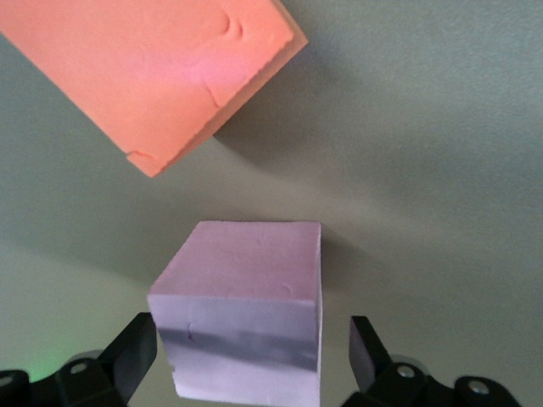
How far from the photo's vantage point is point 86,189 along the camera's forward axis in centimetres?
17.5

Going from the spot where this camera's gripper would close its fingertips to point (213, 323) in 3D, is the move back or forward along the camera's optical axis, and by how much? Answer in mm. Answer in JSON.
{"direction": "back", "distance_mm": 40}

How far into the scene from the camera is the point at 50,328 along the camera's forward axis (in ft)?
0.754

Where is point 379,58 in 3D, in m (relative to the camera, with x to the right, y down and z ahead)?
(0.041, -0.059, 0.128)

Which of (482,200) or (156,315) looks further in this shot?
(482,200)

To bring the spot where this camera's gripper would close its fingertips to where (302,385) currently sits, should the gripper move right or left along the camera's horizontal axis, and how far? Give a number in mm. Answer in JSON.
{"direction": "right", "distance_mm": 22}

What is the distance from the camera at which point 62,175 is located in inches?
6.82

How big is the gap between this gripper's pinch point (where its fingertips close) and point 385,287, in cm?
7.3

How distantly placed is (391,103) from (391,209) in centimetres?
4.9

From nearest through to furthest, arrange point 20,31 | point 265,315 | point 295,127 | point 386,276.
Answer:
1. point 20,31
2. point 265,315
3. point 295,127
4. point 386,276

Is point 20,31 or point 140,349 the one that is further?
point 140,349

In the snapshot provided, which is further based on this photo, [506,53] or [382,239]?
[382,239]

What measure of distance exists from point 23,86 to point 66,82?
3.64 inches

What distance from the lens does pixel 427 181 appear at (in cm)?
14.7

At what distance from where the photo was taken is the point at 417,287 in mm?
171

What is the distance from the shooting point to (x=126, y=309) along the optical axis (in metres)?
0.210

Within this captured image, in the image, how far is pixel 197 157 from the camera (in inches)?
6.20

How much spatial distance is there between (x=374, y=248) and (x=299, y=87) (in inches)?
3.39

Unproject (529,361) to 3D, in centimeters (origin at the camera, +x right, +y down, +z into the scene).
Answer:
(14.2, 8.6, 18.1)

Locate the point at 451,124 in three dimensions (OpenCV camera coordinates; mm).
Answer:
(73, -34, 135)

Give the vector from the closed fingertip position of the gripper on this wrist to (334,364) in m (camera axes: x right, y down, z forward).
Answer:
(0.048, 0.036, 0.040)

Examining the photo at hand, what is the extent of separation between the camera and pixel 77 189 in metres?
0.176

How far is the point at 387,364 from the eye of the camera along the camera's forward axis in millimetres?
113

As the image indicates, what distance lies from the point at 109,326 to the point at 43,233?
0.074 metres

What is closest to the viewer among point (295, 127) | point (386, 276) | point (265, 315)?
point (265, 315)
